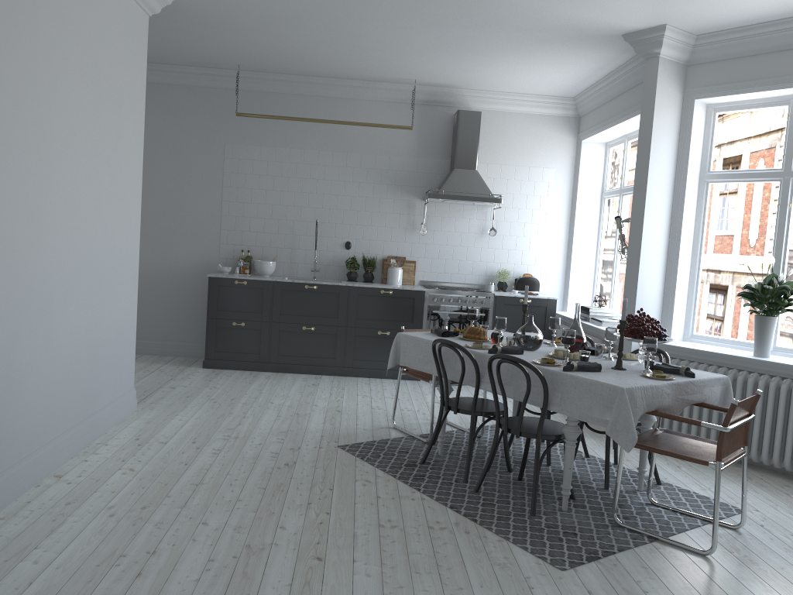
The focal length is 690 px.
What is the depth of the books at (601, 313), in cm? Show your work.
Opposite edges: (580, 311), (616, 314)
Physical span ≈ 37.9 cm
Span in the image = √((616 − 580)² + (314 − 311)²) = 36 px
Distance = focal length × physical span ÷ span in the image = 690 × 37.9 ÷ 36 = 726.4 cm
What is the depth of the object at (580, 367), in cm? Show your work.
Opposite edges: (563, 366), (601, 367)
Physical span ≈ 22.4 cm
Span in the image = √((601 − 563)² + (367 − 366)²) = 38 px
Distance = focal length × physical span ÷ span in the image = 690 × 22.4 ÷ 38 = 406.7 cm
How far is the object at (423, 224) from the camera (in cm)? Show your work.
Opposite edges: (425, 201), (425, 234)
Physical span ≈ 38.7 cm
Span in the image = 234 − 201 = 33 px
Distance = focal length × physical span ÷ span in the image = 690 × 38.7 ÷ 33 = 809.2 cm
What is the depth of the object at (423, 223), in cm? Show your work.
Opposite edges: (425, 200), (424, 234)
Physical span ≈ 40.7 cm
Span in the image = √((425 − 424)² + (234 − 200)²) = 34 px
Distance = focal length × physical span ÷ span in the image = 690 × 40.7 ÷ 34 = 826.0 cm
